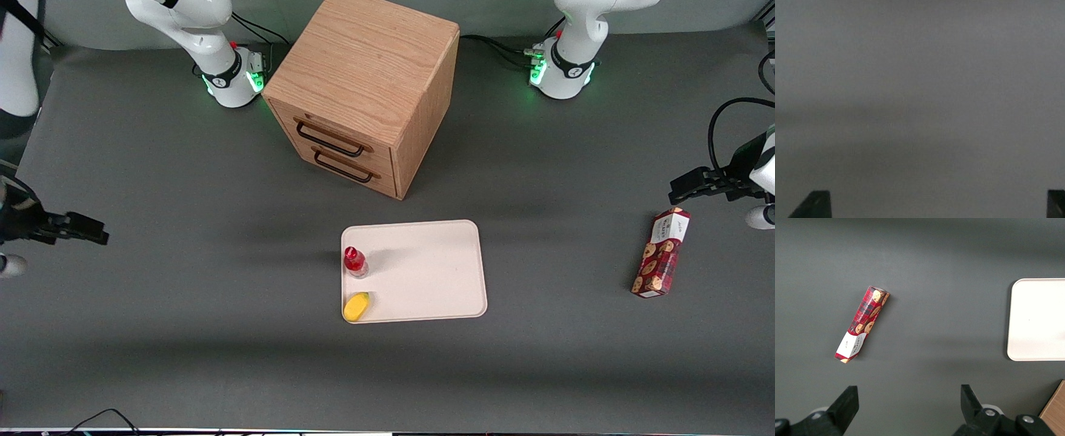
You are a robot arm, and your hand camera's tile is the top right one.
What's the camera's distance to the surface at column 989, row 151 in millimetres?
Approximately 583 millimetres
Next, the distance between the surface at column 989, row 151 and the surface at column 898, row 9. (Unit: millimetres)
Approximately 263 millimetres
How far is the surface at column 861, row 67 located from the surface at column 998, row 52 in millimetres?
Approximately 211 millimetres
Checking: how far is the surface at column 875, row 131 from my camera right now in millimetres?
Approximately 594 millimetres
Please report the distance between the lens and the surface at column 861, row 67. (Unit: millimetres)
Approximately 574 millimetres
